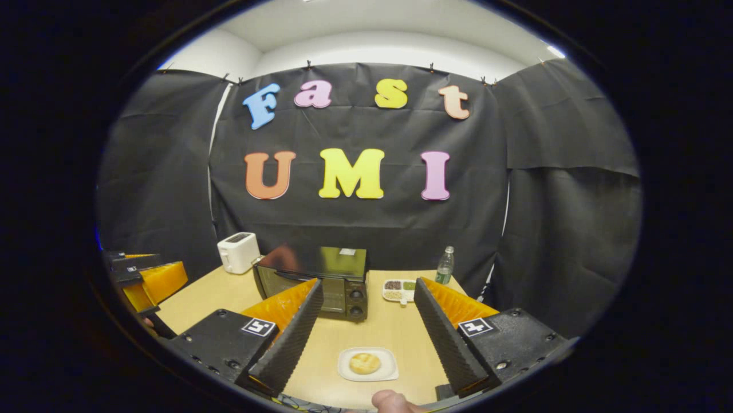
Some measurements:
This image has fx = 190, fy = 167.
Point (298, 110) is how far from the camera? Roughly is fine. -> 89 cm
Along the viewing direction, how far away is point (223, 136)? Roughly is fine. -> 75 cm
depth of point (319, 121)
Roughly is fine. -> 93 cm
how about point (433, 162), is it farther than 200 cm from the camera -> no
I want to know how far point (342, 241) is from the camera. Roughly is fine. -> 99 cm
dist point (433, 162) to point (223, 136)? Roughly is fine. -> 128 cm
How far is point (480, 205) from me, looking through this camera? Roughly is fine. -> 94 cm
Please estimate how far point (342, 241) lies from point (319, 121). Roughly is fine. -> 79 cm
